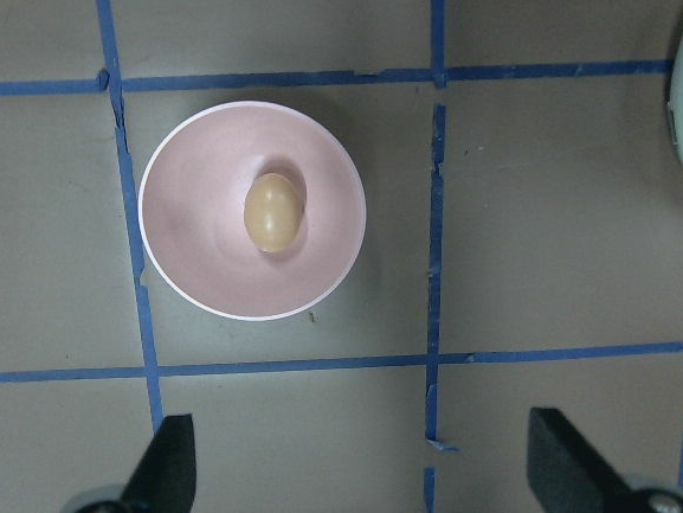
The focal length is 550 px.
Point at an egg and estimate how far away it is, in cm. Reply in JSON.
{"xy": [272, 213], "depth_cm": 39.3}
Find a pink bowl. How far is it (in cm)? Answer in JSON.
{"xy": [199, 175], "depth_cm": 41.0}
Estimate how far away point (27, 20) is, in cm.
38.5
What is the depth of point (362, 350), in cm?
47.0
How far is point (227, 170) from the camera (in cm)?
41.6
